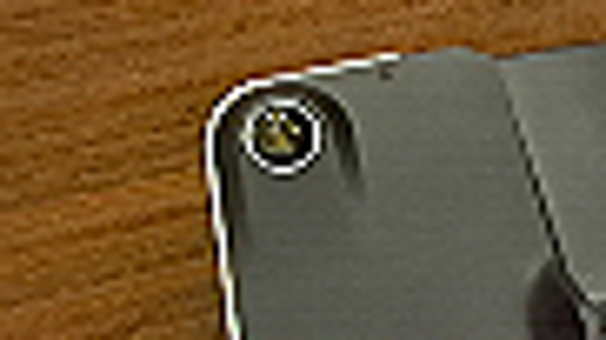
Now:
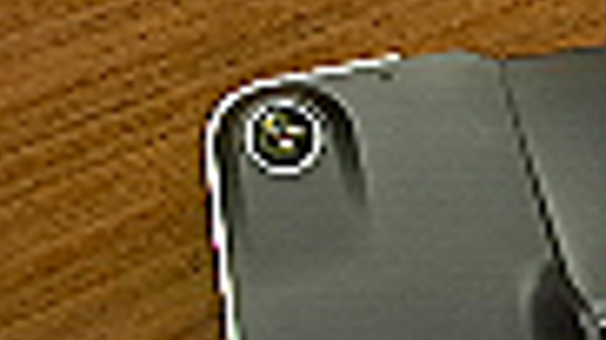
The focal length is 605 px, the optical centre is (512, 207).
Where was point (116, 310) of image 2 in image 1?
[134, 222]
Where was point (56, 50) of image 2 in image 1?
out of view
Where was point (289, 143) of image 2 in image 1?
moved
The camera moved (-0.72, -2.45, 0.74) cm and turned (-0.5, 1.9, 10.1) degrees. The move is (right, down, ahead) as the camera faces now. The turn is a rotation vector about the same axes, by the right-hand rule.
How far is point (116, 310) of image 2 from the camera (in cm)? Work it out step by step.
Match in image 1: (134, 222)
Lens distortion: small
Corrected for the turn = (134, 222) rotated by (0.5, -1.9, -10.1) degrees = (114, 286)
Parallax in y = 286 - 310 = -24 px
Pixels from centre = 286 - 207 = 79 px
Depth = (focal length * move down - pixels from centre * move ahead) / parallax = (605 * (-2.45) - 79 * 0.74) / (-24) = (-1482.25 - 58.46) / (-24) = -1540.71 / (-24) = 64.2 cm
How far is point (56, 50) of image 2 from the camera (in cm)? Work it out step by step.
Match in image 1: out of view, so can't triangulate
Depth ~ 68.9 cm
